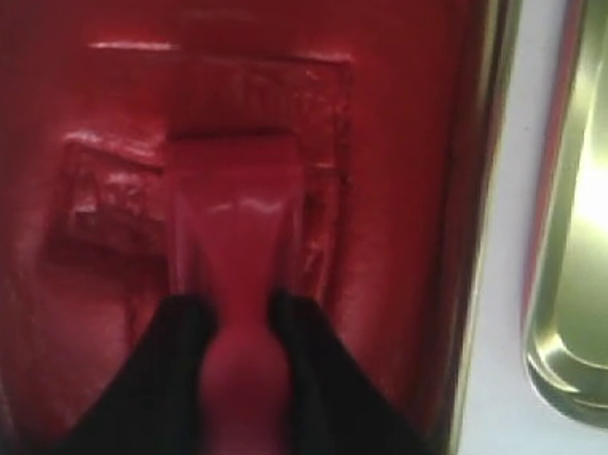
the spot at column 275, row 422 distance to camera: 9.9 centimetres
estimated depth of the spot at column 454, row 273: 17.6 centimetres
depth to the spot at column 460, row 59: 15.7 centimetres
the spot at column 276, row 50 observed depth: 13.3 centimetres
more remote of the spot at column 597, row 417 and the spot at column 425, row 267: The spot at column 597, row 417
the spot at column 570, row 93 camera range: 16.4 centimetres
